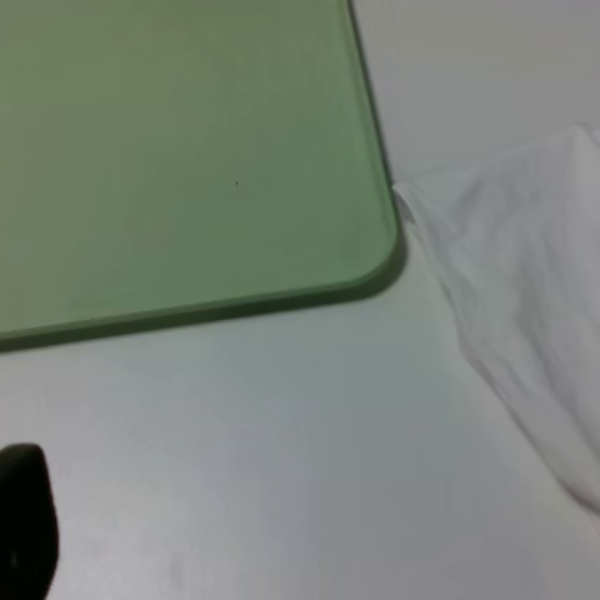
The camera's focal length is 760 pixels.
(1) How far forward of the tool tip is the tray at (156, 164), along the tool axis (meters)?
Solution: It's 0.339 m.
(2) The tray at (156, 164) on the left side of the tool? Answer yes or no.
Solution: yes
